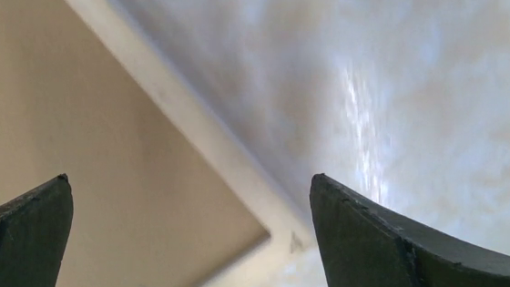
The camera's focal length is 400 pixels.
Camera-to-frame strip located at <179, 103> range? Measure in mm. 208 millimetres
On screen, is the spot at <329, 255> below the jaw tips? yes
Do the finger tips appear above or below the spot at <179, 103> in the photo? below
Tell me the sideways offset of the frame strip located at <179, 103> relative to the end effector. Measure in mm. 7 millimetres left
